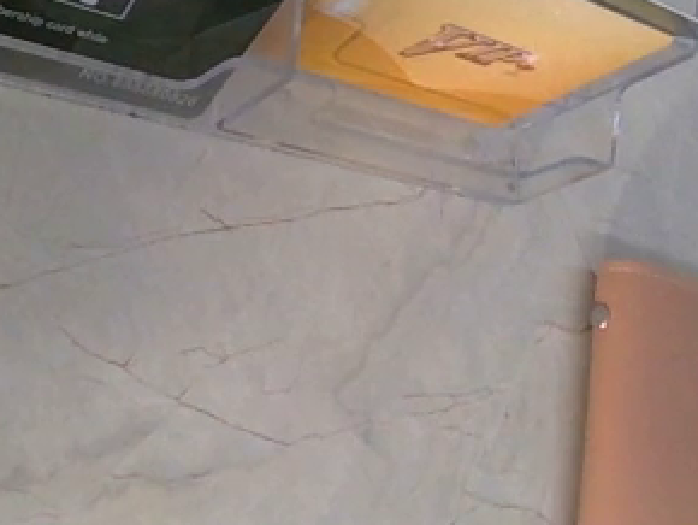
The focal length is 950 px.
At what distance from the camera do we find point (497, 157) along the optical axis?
26.9 centimetres

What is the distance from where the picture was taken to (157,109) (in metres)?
0.200

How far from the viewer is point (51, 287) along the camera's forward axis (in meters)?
0.183

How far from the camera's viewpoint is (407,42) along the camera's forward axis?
0.217 metres

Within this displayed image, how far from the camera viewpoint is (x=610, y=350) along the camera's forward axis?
27.7 centimetres

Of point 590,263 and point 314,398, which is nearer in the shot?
point 314,398

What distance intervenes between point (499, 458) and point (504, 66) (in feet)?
0.334

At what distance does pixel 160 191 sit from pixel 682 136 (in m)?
0.195

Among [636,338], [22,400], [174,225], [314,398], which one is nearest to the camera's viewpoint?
[22,400]

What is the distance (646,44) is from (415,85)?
0.169ft

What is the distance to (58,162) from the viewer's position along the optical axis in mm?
186

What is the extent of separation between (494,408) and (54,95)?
14.2 centimetres

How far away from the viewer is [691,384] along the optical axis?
0.285 meters

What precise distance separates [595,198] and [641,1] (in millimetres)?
98

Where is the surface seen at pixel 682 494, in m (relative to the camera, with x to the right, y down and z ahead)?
(0.088, 0.062, 0.277)

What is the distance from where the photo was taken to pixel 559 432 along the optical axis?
27.6 centimetres

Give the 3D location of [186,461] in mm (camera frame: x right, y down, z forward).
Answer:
(-35, 42, 200)

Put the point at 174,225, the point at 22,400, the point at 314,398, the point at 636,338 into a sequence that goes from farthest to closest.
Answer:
the point at 636,338 > the point at 314,398 > the point at 174,225 > the point at 22,400

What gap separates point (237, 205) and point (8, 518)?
83mm

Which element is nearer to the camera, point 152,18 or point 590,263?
point 152,18

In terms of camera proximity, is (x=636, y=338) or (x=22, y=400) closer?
(x=22, y=400)

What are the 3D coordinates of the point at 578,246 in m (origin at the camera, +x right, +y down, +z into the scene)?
(0.065, -0.005, 0.288)

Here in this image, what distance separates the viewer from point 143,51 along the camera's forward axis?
0.605 feet
